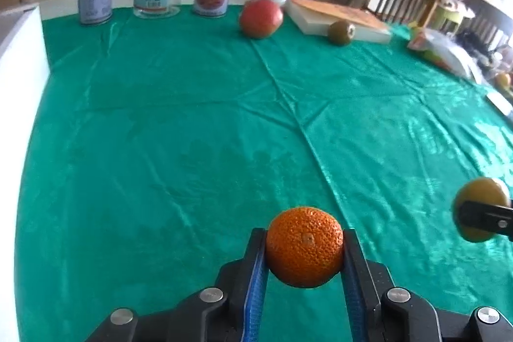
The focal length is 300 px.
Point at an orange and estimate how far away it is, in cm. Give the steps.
Location: (304, 241)
Endpoints: (304, 206), (304, 287)
Apparent span = 287 − 206 = 81 px
Physical span ≈ 3.2 cm
Distance = focal length × physical span ÷ apparent span = 300 × 3.2 ÷ 81 = 11.9 cm
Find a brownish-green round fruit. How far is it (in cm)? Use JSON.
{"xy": [486, 190], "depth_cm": 19.3}
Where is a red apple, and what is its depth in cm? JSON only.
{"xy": [261, 18], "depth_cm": 41.7}
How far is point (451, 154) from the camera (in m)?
0.386
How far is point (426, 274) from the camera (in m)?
0.244
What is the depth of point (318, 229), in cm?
11.2
